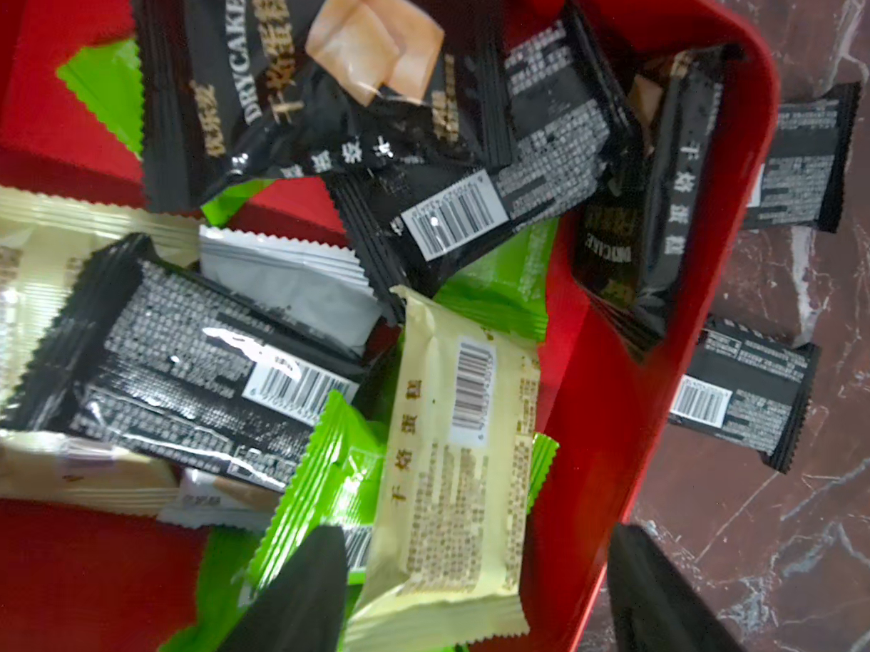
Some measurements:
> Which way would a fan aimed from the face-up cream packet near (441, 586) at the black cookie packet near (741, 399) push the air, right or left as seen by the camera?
Right
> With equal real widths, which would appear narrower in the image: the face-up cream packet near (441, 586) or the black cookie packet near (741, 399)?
The black cookie packet
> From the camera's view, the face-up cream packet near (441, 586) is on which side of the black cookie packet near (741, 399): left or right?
Left
